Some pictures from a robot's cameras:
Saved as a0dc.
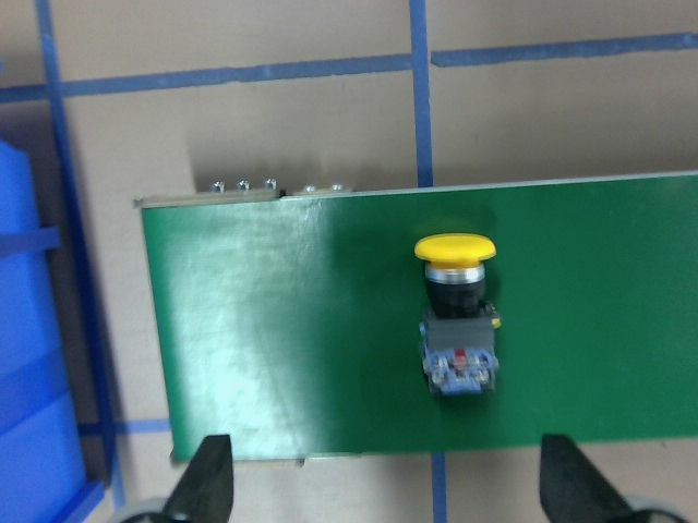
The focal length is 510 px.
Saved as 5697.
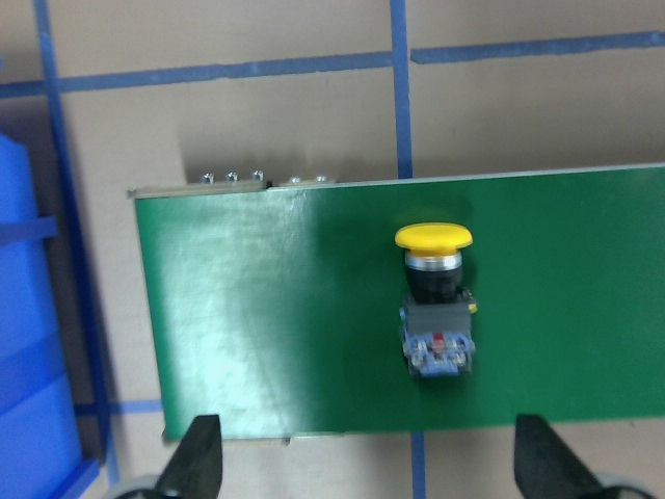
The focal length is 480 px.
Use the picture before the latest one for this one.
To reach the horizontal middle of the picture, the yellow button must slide left.
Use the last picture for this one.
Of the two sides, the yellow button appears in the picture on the right.
